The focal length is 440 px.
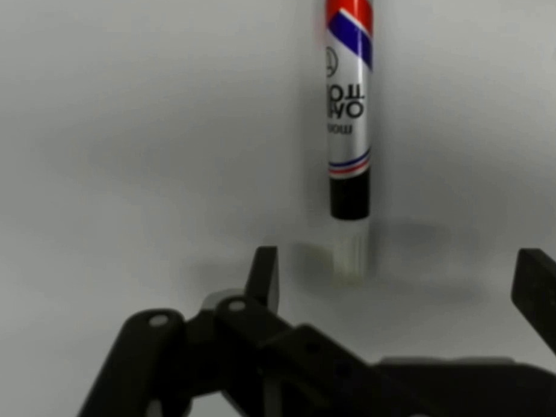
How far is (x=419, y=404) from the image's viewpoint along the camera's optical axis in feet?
0.236

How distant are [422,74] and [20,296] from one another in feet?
0.580

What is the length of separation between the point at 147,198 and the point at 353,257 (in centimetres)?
8.1

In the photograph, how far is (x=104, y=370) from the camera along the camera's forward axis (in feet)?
0.312

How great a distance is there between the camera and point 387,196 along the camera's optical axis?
6.72 inches

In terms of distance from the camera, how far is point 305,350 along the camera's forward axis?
0.296 ft

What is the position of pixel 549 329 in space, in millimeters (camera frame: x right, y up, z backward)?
(84, -37, -130)

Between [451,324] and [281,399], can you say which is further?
[451,324]

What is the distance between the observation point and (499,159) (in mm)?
166

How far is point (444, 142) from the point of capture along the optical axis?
164mm

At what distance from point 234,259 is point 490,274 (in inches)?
4.29

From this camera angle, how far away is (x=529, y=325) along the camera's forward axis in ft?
0.629

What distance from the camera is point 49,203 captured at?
17.1 cm

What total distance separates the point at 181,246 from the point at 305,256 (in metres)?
0.049

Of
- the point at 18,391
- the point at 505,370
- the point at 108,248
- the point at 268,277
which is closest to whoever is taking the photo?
the point at 505,370

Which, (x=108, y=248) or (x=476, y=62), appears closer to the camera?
(x=476, y=62)

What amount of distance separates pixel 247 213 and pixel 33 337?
10.3 cm

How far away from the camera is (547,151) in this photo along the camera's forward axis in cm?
16.5

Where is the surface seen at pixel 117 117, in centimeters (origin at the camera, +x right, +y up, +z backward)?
(-5.6, 3.2, -16.1)

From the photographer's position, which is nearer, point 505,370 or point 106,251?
point 505,370

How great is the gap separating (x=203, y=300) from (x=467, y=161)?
12.0 centimetres

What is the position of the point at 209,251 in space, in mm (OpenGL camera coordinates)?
(-27, -17, -178)

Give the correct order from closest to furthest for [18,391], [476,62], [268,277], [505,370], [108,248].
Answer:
[505,370] < [268,277] < [476,62] < [108,248] < [18,391]
